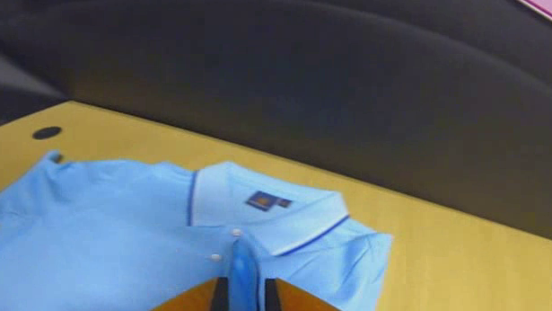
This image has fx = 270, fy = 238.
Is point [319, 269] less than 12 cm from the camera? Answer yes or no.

No

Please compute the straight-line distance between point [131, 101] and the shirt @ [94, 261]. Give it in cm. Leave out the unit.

34.0

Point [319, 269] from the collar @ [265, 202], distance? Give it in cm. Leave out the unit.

10.7

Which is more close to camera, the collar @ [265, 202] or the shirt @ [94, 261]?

shirt

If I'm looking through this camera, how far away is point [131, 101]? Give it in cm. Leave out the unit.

42.4

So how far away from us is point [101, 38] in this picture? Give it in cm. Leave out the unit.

33.3

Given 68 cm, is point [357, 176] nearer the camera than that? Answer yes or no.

Yes

